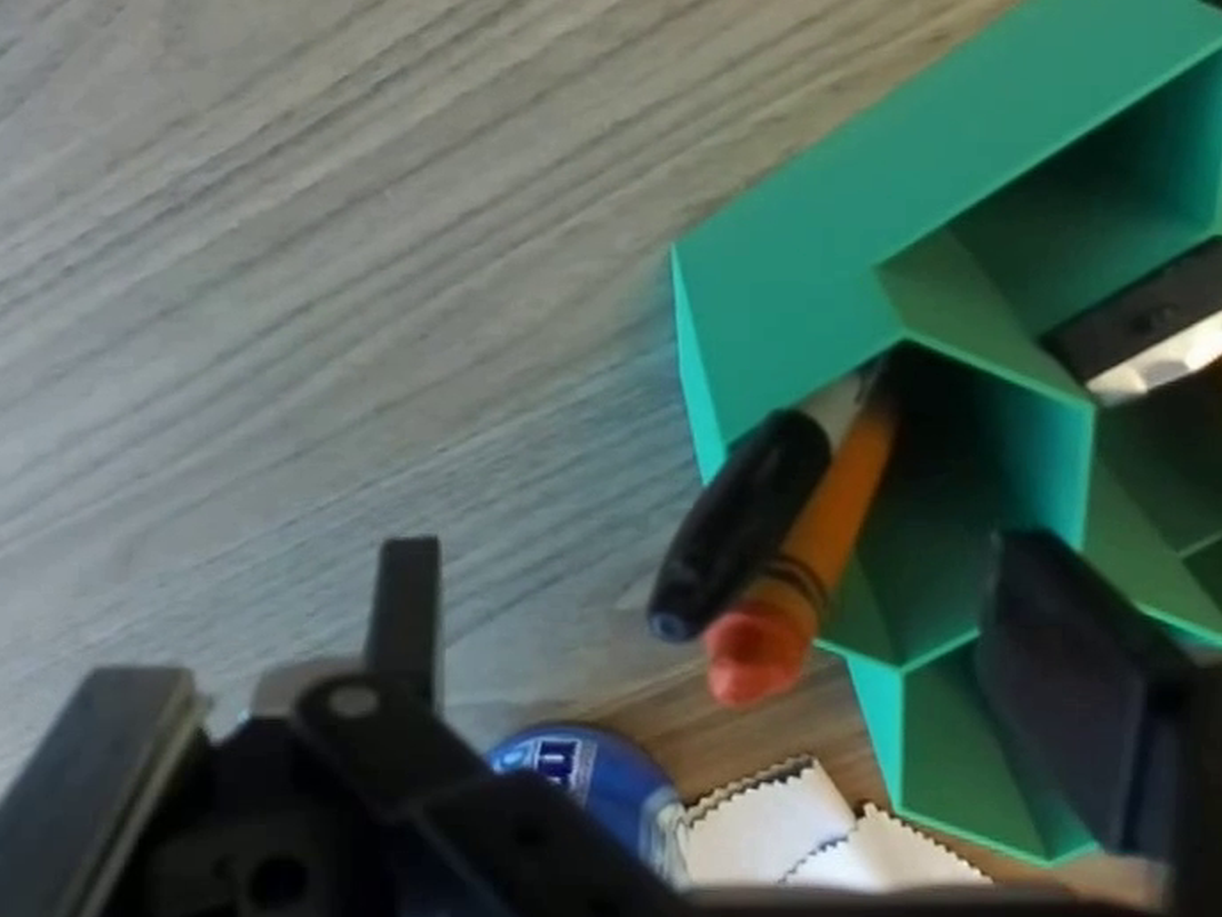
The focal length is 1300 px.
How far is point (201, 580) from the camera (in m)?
0.311
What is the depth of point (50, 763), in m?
0.109
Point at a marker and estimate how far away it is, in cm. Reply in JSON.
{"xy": [743, 516], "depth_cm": 17.5}
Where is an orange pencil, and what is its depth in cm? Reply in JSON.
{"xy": [757, 640], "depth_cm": 18.4}
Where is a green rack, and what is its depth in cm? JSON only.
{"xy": [1153, 116], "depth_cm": 20.3}
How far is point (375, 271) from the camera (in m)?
0.271
